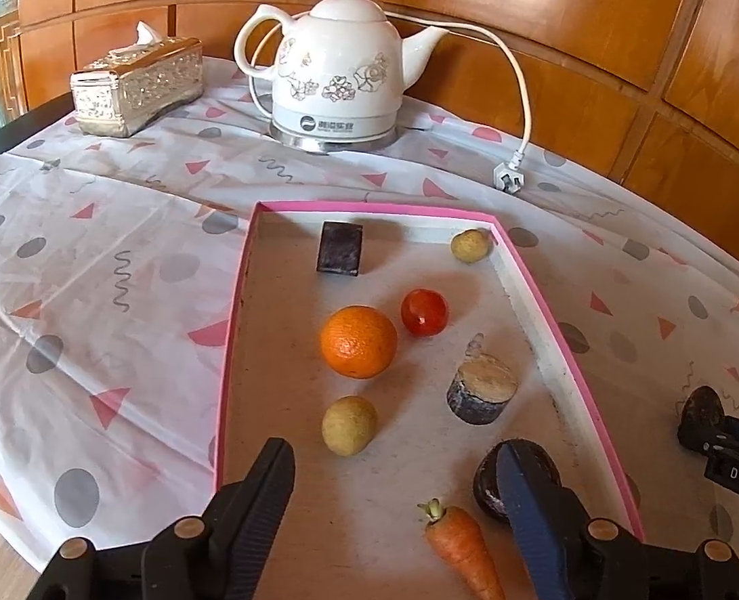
Need the closer of the dark skin at (481,390) and the carrot at (469,563) to the camera. Format: JSON

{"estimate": "carrot"}

Of the pale round fruit at (351,425) and the white flowered kettle at (337,68), which has the smaller depth? Format: JSON

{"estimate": "pale round fruit"}

Work out how far the silvery tissue box at (137,85) is from the camera's viewpoint. Give it in metres. Format: JSON

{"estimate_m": 0.420}

Estimate how far from the lens the dark block at (341,248) is. Give it in metres. Format: JSON

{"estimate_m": 0.259}

What's the depth of the pink-rimmed tray at (236,339) in this frame in metres? Format: JSON

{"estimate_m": 0.213}

From where this photo was taken, how far away is the small red fruit at (425,312) in metres? Format: JSON

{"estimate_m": 0.242}

In three-dimensional space, how far apart are the carrot at (469,563) and the pink-rimmed tray at (236,339) in metres? Format: JSON

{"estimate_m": 0.159}

